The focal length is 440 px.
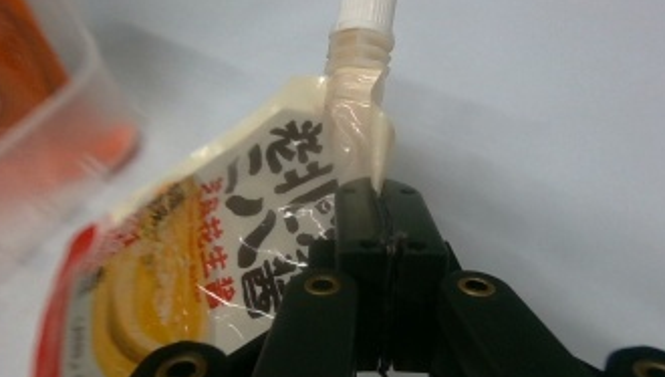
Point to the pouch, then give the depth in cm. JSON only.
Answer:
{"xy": [206, 259], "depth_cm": 10.6}

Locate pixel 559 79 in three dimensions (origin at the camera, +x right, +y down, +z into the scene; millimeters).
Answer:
(99, -47, 191)

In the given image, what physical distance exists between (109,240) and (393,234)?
11.7 centimetres

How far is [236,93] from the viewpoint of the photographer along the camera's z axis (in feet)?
0.73

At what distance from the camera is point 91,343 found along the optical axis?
0.13 metres

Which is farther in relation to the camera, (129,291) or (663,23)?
(663,23)

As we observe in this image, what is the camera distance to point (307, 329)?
0.06m

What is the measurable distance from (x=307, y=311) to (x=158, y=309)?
61 mm

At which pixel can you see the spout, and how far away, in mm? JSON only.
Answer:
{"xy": [359, 123], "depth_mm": 108}

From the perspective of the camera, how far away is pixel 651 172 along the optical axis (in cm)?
16.1

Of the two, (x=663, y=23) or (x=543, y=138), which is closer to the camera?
(x=543, y=138)

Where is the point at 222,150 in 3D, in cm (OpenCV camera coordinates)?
(-3.4, -1.2, 13.7)

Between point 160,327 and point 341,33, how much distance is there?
86mm

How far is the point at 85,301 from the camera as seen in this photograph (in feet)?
0.44

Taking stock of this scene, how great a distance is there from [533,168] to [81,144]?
18.3 centimetres

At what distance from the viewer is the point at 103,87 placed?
0.18 m

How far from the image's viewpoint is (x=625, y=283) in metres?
0.14

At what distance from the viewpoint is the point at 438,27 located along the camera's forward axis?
0.729 feet

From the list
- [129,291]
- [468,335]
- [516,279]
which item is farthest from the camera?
[516,279]
